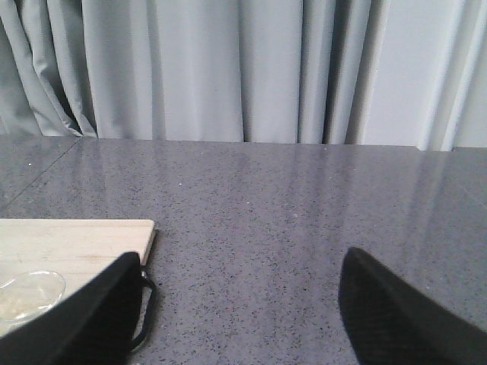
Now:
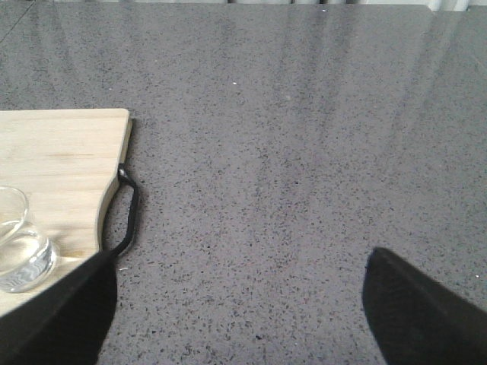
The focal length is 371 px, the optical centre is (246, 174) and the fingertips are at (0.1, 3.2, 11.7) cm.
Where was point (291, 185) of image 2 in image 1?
[300, 292]
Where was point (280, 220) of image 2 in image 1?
[289, 324]
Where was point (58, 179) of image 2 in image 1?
[86, 277]
